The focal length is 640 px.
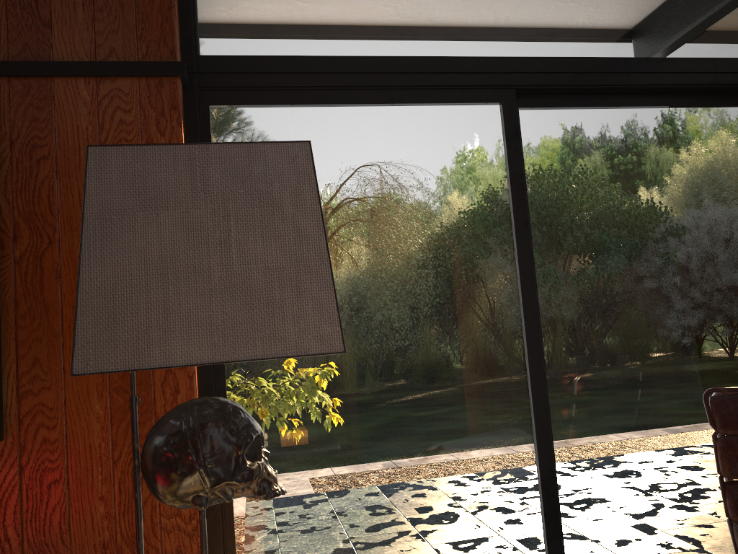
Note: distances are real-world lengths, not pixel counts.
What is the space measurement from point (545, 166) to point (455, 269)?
52 centimetres

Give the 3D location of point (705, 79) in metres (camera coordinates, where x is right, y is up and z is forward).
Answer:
(1.24, 0.72, 2.35)

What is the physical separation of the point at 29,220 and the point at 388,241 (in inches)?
41.6

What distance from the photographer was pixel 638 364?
2245 millimetres

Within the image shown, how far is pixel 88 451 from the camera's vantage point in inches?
69.7

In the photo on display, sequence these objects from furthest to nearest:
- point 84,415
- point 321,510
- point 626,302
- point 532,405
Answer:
point 626,302 → point 532,405 → point 321,510 → point 84,415

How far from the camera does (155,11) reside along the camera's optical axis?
1.93 meters

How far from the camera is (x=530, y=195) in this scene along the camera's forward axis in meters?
2.23

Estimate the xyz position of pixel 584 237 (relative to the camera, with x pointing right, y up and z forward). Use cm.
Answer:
(76, 14, 226)

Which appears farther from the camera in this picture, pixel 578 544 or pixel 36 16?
pixel 578 544

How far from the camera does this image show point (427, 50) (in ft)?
7.13

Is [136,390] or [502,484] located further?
[502,484]

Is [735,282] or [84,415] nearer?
[84,415]

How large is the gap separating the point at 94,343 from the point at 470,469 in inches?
61.4

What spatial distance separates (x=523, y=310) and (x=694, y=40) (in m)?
1.23

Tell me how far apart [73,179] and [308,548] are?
129cm

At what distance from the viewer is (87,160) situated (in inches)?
30.3

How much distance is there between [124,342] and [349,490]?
138 cm

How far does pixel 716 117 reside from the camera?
7.91 ft

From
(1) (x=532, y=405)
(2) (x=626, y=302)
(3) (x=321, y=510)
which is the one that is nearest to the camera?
(3) (x=321, y=510)

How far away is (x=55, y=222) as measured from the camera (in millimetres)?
1818

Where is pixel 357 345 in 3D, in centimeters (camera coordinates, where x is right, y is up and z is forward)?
(-4, -22, 202)

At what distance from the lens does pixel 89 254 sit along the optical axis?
0.75 metres
